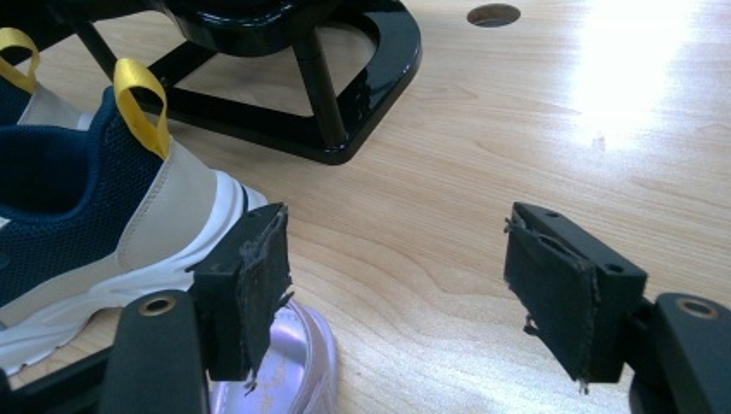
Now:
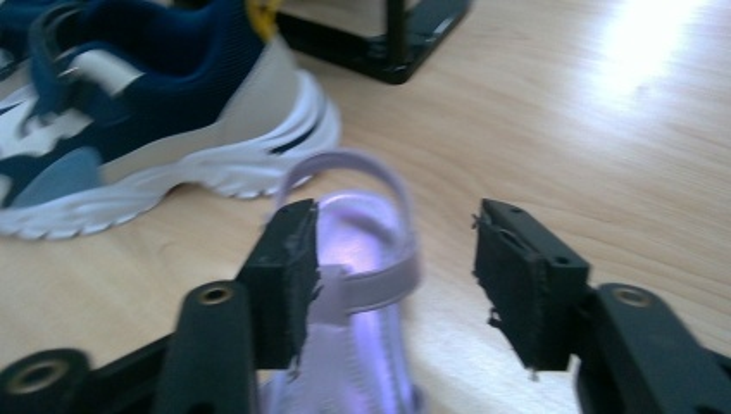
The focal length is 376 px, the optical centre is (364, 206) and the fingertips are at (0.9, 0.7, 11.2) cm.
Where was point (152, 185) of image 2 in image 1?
[66, 317]
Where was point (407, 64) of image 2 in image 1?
[346, 143]
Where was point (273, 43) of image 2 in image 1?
[172, 157]
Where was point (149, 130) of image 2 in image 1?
[38, 270]
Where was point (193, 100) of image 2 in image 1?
[83, 234]
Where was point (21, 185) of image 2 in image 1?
out of view
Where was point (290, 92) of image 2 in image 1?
[201, 203]
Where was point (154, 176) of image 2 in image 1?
[64, 309]
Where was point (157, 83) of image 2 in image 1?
[35, 224]
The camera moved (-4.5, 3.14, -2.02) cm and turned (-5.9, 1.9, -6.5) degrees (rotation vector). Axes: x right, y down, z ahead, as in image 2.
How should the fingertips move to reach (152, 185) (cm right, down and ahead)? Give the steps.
Match in image 1: (66, 317)
Lens distortion: small
Corrected for the turn = (66, 317) rotated by (5.9, -1.9, 6.5) degrees = (43, 244)
Parallax in x = 43 − 152 = -109 px
Pixels from centre = 43 − 364 = -321 px
Depth = (focal length × move right − pixels from centre × move ahead) ÷ parallax = (376 × (-4.5) − (-321) × (-2.02)) ÷ (-109) = (-1692 − 648.42) ÷ (-109) = -2340.42 ÷ (-109) = 21.5 cm
Right of the camera = (x − centre x) × depth ÷ focal length = (152 − 364) × 21.5 ÷ 376 = -12.1 cm
Down from the camera = (y − centre y) × depth ÷ focal length = (185 − 206) × 21.5 ÷ 376 = -1.2 cm
From the fingertips = (right, down, depth) − fingertips = (-12.1, -1.2, 21.5) − (0.9, 0.7, 11.2) = (-13.0, -1.9, 10.3) cm
Is that point where the fingertips would close? no
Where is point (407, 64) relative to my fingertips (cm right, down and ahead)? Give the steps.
Match in image 1: (346, 143)
Lens distortion: small
Corrected for the turn = (346, 143) rotated by (5.9, -1.9, 6.5) degrees = (343, 100)
Parallax in x = 343 − 407 = -64 px
Pixels from centre = 343 − 364 = -21 px
Depth = (focal length × move right − pixels from centre × move ahead) ÷ parallax = (376 × (-4.5) − (-21) × (-2.02)) ÷ (-64) = (-1692 − 42.42) ÷ (-64) = -1734.42 ÷ (-64) = 27.1 cm
Right of the camera = (x − centre x) × depth ÷ focal length = (407 − 364) × 27.1 ÷ 376 = 3.1 cm
Down from the camera = (y − centre y) × depth ÷ focal length = (64 − 206) × 27.1 ÷ 376 = -10.2 cm
From the fingertips = (right, down, depth) − fingertips = (3.1, -10.2, 27.1) − (0.9, 0.7, 11.2) = (2.2, -10.9, 15.9) cm
Is that point where the fingertips would close? no
